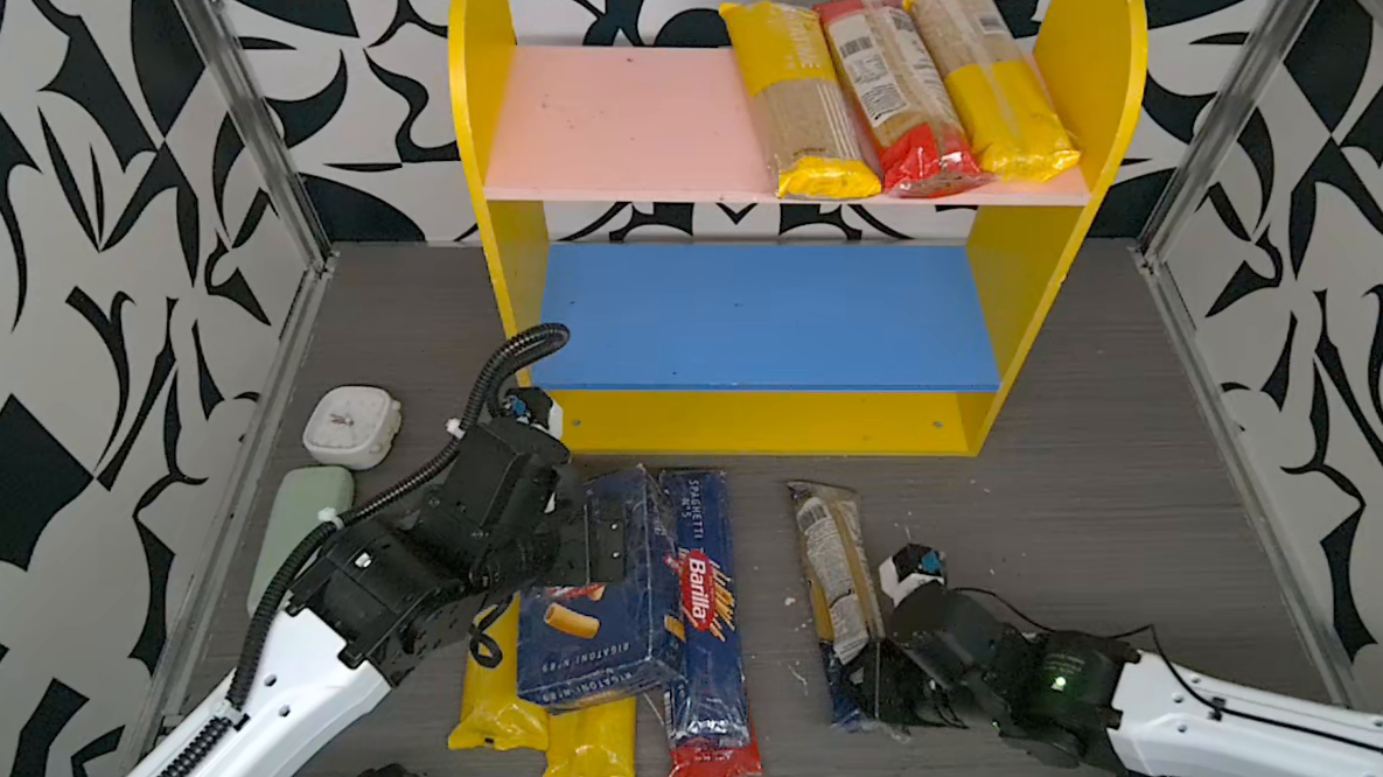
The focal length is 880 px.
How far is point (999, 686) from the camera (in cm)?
62.2
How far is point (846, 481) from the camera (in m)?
1.007
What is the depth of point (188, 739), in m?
0.435
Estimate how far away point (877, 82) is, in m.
0.749
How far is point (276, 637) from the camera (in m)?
0.467
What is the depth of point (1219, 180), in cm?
114.5
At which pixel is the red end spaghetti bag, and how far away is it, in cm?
(902, 98), 72.9 cm
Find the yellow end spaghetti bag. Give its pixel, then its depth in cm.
(1014, 120), 71.9 cm
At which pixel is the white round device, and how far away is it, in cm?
(348, 426), 100.1 cm
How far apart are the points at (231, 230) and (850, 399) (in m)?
0.778
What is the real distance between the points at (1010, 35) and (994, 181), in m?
0.205
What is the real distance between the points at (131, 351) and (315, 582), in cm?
54.5
